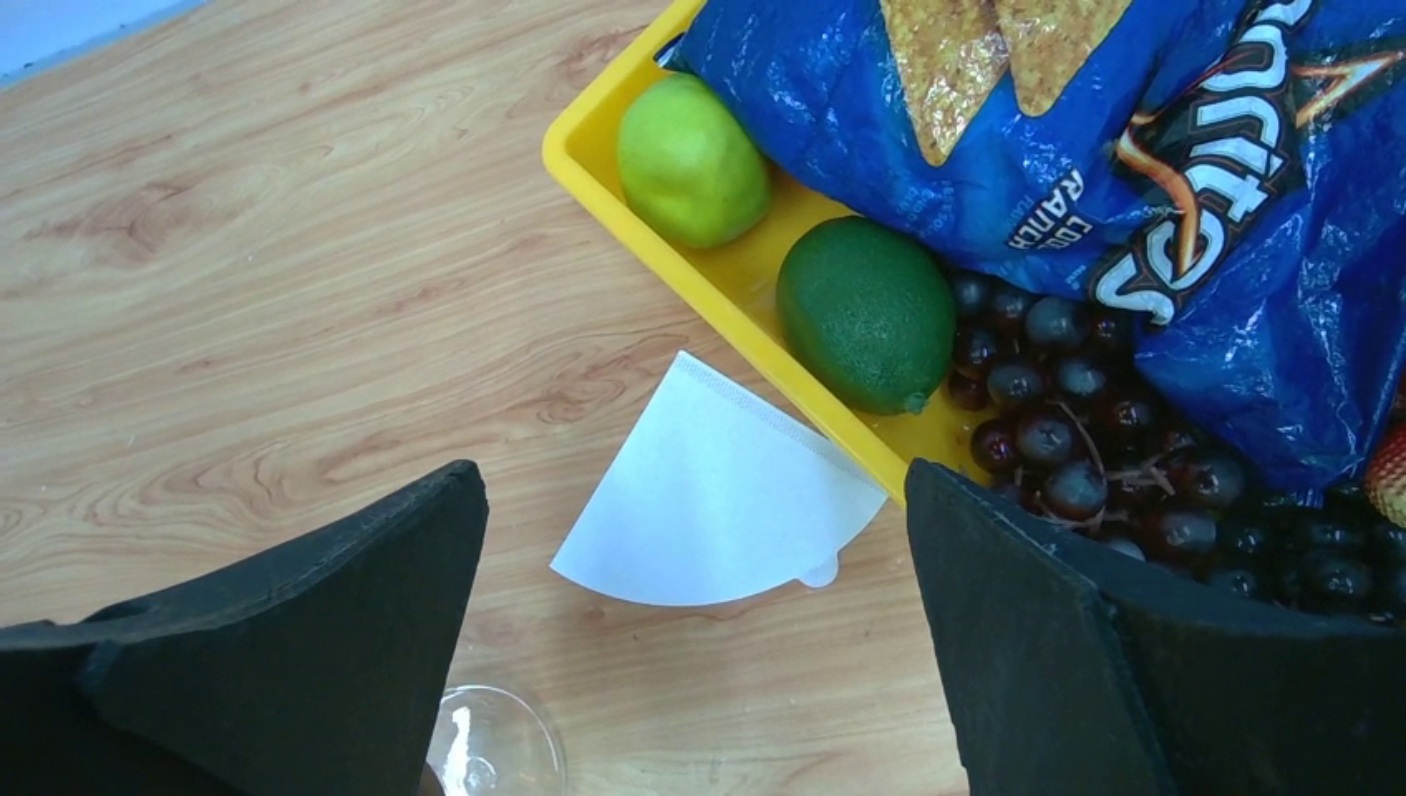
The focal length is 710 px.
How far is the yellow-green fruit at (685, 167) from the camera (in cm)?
29.2
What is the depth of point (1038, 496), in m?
0.253
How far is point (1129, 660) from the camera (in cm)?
7.1
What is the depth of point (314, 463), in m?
0.376
